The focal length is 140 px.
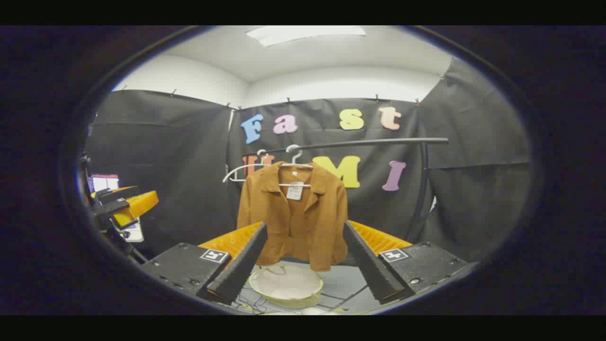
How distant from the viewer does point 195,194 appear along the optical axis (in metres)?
0.943

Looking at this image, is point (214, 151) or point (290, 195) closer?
point (290, 195)

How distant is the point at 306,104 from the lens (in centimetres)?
105.8

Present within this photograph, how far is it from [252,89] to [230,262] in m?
2.139

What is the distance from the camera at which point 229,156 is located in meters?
1.157

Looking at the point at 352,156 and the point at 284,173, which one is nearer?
the point at 284,173

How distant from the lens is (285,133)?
1.135m

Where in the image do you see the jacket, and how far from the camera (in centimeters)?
(293, 218), 60.9 centimeters

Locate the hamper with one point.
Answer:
(286, 287)

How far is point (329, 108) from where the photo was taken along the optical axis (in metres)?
1.017

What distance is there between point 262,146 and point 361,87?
1214mm

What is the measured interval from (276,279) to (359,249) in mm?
932

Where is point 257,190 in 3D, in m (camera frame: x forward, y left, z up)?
(0.540, 0.180, -0.039)

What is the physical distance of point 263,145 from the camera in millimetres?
1204

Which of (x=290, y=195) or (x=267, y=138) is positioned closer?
(x=290, y=195)

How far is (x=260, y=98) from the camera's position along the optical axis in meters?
1.414

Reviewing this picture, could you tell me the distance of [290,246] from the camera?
639mm

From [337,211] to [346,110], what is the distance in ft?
3.059

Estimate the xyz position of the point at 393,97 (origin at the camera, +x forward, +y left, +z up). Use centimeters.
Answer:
(89.3, -87.8, 93.3)
